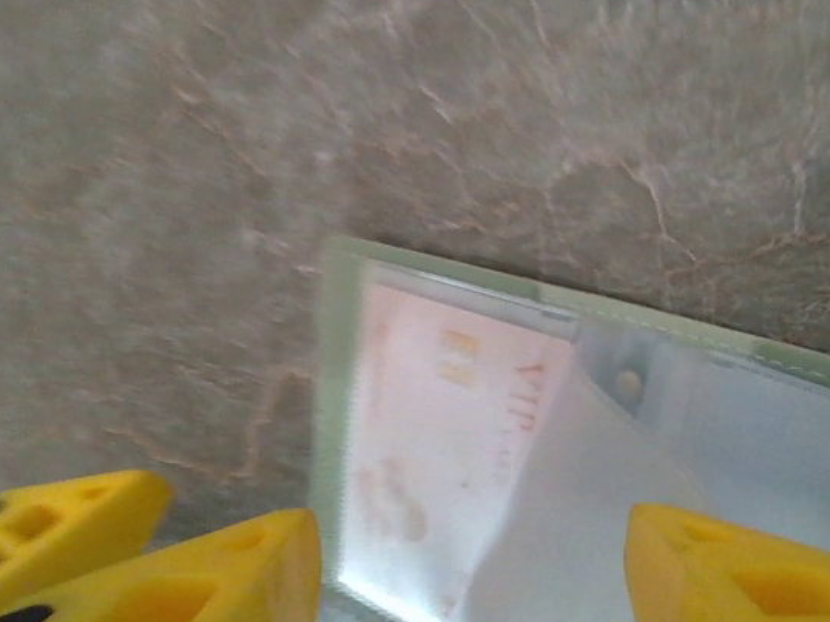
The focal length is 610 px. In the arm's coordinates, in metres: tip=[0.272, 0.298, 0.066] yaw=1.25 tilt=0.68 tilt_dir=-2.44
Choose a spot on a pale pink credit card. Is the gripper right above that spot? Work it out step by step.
Pale pink credit card: at (455, 386)
Where the gripper would land: (580, 453)
Error right in the picture ≈ -0.028 m
Error up in the picture ≈ 0.012 m
Picture right, in the arm's axes = (cos(yaw), sin(yaw)) = (cos(1.25), sin(1.25)) = (0.315, 0.949)
Picture up, in the arm's axes = (-sin(yaw), cos(yaw)) = (-0.949, 0.315)
Move = error right × picture right + error up × picture up = -0.028 × (0.315, 0.949) + 0.012 × (-0.949, 0.315) = (-0.020, -0.023) m
Goal = tip + move = (0.272, 0.298) + (-0.020, -0.023) = (0.252, 0.275) m
Distance to move = √((-0.020)² + (-0.023)²) = 0.030 m
Lined up (within 0.02 m)? 0.030 ≥ 0.02, so no
